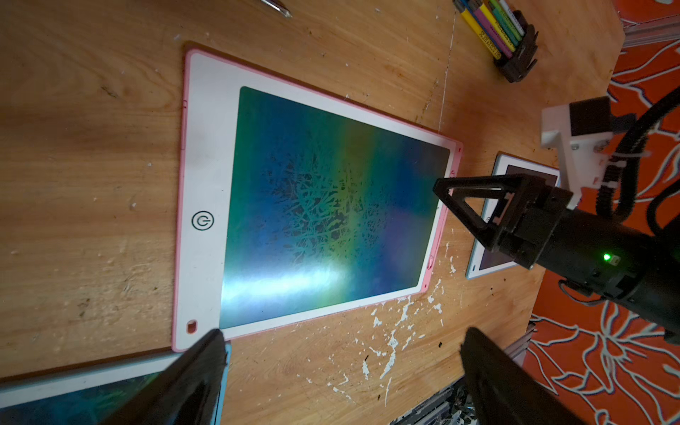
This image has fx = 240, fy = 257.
Query: i need the depth for the tablet @ <310, 214>
[mm] A rough figure will do. Answer in JSON.
Result: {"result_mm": 203}
Query: gripper has to go right for the tablet @ <310, 214>? Answer in JSON.
Result: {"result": false}
